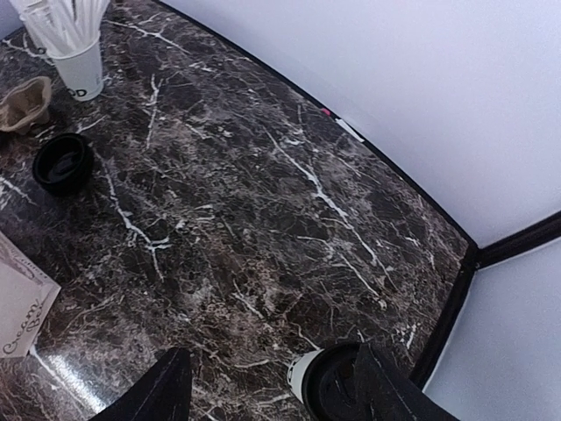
estimated depth of pixel <387, 279> = 417 mm.
pixel <195, 380> depth (from camera) = 309 mm.
proximity winner pixel <146, 334> vs pixel <499, 244> = Pixel <146, 334>.
Euclidean pixel <195, 380>–pixel <499, 244> = 567 mm.
